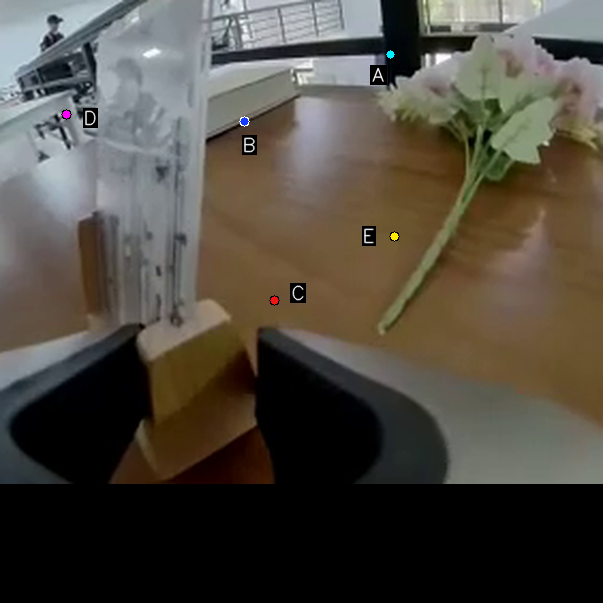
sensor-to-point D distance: 114.0 cm
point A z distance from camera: 46.8 cm
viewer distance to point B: 39.3 cm
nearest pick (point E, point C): point C
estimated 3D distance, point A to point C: 46.8 cm
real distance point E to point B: 28.0 cm
